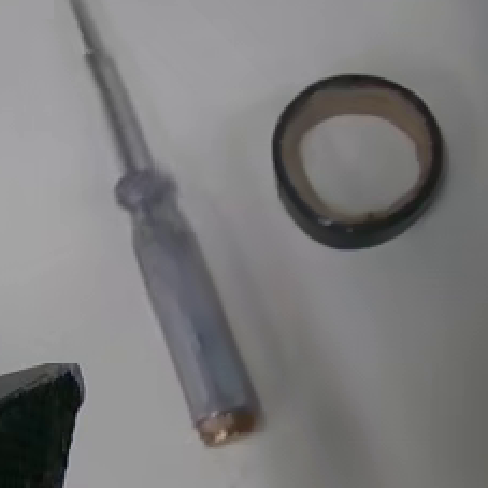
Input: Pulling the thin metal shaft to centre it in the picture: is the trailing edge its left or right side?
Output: left
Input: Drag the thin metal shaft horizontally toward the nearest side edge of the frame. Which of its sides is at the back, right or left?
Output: right
